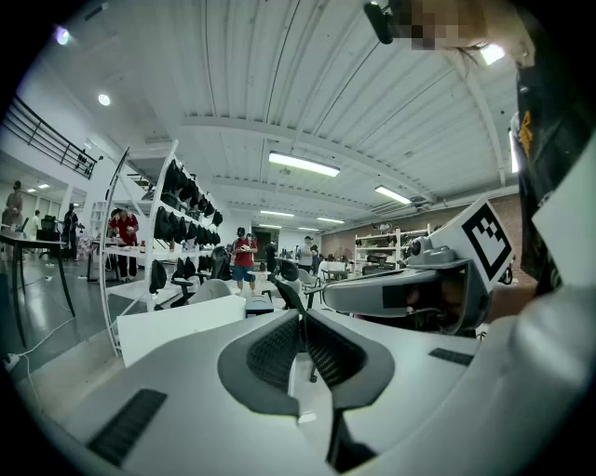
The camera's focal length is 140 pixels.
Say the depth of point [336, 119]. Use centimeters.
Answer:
156.2 cm.
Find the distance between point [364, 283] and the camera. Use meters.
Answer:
0.113 m.
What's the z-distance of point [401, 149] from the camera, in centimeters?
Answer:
185.5 cm.
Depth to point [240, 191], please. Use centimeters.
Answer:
394.6 cm.
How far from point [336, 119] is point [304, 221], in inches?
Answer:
141.6 in.
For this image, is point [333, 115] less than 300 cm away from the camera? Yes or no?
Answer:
Yes.
